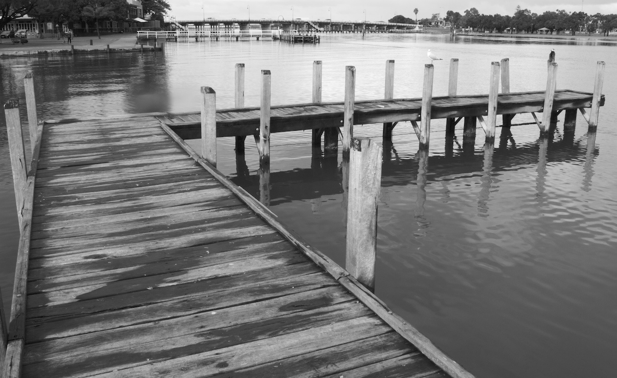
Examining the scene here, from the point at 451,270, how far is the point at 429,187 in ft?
15.0

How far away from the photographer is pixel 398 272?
775 cm

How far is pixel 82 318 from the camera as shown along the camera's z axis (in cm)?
406

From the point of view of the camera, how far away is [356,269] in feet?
16.4

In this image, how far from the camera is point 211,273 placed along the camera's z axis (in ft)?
15.9

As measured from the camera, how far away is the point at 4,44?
191ft

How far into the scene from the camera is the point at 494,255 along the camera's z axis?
8.34 meters

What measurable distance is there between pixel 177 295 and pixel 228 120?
8.35 metres

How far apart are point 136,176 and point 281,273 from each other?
3.92 m

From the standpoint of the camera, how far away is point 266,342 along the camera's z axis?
12.4 ft

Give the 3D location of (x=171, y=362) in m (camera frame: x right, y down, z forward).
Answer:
(-0.91, 1.16, 3.54)

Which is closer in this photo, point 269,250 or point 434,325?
point 269,250

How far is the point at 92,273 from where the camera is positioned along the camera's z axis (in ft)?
15.7

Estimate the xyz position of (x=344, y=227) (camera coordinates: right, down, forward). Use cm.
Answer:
(65, 69, 961)

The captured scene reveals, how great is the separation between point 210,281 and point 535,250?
593cm

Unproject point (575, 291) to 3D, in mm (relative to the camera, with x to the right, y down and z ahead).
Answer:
(3635, 1395, 7242)

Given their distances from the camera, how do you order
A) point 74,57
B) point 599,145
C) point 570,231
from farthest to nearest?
point 74,57, point 599,145, point 570,231

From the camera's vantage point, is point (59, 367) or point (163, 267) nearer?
point (59, 367)

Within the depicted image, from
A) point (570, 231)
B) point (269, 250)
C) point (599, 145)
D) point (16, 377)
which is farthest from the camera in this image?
point (599, 145)

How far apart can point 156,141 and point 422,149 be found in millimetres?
7831

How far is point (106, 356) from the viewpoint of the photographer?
3588 mm

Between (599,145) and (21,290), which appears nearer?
(21,290)

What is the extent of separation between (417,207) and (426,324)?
14.9ft
